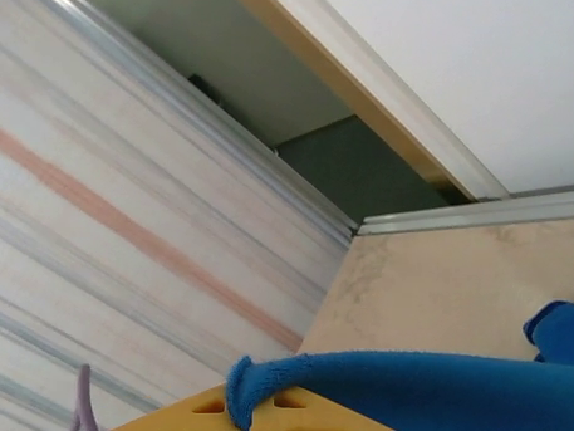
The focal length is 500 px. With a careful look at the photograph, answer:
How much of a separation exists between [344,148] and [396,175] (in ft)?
2.329

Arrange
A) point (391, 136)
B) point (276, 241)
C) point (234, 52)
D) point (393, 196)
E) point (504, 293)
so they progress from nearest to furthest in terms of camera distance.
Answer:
point (504, 293)
point (391, 136)
point (276, 241)
point (393, 196)
point (234, 52)

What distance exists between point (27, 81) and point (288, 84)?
2.739 meters

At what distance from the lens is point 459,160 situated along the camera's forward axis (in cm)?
80.0

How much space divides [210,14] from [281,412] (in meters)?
3.337

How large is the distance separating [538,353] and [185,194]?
0.577 meters

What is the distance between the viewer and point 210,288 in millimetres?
872

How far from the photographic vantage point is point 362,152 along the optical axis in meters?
2.977

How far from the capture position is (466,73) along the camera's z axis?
650mm

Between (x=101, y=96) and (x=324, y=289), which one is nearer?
(x=101, y=96)

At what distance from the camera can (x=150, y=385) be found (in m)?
0.801

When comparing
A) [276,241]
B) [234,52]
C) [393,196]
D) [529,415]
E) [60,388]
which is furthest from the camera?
[234,52]

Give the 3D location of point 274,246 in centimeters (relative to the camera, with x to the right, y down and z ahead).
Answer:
(-2.5, 6.0, 94.4)

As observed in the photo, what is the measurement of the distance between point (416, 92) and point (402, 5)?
0.147 meters

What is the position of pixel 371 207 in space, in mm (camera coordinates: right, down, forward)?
(420, -37, 2539)

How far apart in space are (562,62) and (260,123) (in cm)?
337.4

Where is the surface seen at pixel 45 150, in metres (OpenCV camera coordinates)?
(-0.377, -0.102, 0.747)

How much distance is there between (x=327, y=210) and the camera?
0.984 metres

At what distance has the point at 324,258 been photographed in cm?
100.0

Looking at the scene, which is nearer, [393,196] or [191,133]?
[191,133]

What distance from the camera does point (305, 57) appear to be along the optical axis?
0.758 metres

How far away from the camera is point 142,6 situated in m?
3.301

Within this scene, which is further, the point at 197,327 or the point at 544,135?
the point at 197,327
